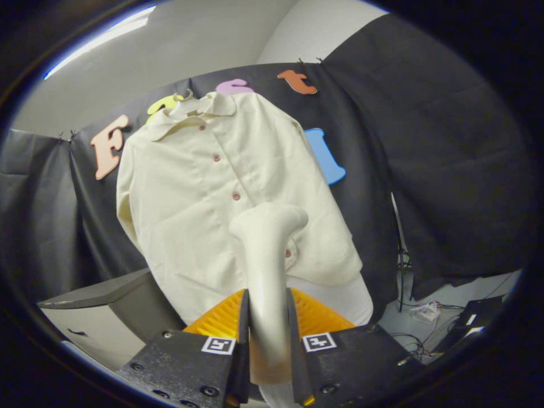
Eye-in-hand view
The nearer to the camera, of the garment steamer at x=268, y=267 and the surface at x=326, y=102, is the garment steamer at x=268, y=267.
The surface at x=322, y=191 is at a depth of 376mm.
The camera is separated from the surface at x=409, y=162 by 698mm.
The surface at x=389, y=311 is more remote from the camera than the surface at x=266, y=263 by 850mm.
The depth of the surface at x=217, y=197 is 345mm.
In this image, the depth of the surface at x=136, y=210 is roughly 308mm.
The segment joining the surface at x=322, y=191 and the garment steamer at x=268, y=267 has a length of 273mm.
